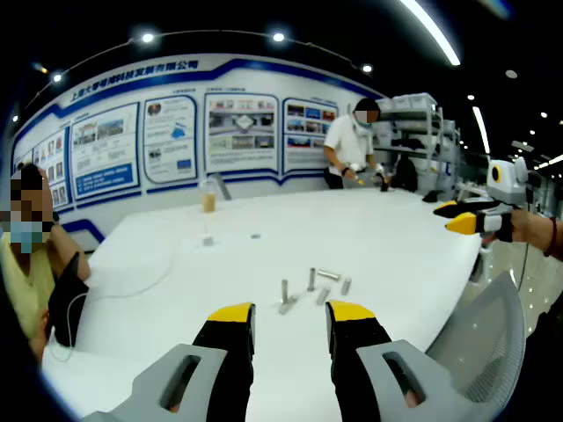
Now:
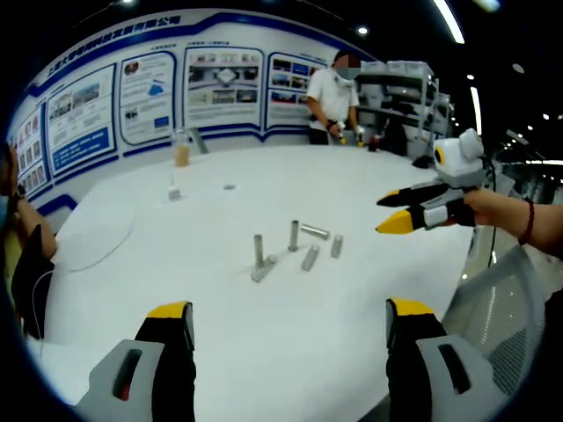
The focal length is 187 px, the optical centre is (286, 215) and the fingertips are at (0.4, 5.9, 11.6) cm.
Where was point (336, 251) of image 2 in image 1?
[345, 290]
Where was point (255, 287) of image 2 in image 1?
[281, 319]
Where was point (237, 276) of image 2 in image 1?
[266, 310]
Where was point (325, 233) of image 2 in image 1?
[336, 276]
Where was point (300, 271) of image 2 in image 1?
[316, 306]
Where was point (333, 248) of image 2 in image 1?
[343, 287]
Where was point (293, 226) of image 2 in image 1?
[311, 272]
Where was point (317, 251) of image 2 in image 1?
[329, 291]
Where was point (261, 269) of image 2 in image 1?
[286, 304]
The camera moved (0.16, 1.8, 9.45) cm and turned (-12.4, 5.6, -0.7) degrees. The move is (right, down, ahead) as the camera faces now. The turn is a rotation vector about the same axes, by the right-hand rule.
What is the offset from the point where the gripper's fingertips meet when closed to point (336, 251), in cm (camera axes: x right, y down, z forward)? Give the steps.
Match in image 1: (345, 290)
Lens distortion: too large to triangulate
Depth ~ 32.0 cm
Right of the camera ~ 8.9 cm
Down from the camera ~ 6.4 cm
Offset = (right, down, depth) - fingertips = (8.9, 6.4, 32.0) - (0.4, 5.9, 11.6) = (8.5, 0.5, 20.4) cm
Between the fingers? no
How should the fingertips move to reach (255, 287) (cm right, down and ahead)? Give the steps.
Match in image 1: (281, 319)
Lens distortion: too large to triangulate
Depth ~ 25.4 cm
Right of the camera ~ -4.5 cm
Down from the camera ~ 10.5 cm
Offset = (right, down, depth) - fingertips = (-4.5, 10.5, 25.4) - (0.4, 5.9, 11.6) = (-4.9, 4.6, 13.8) cm
Between the fingers? no
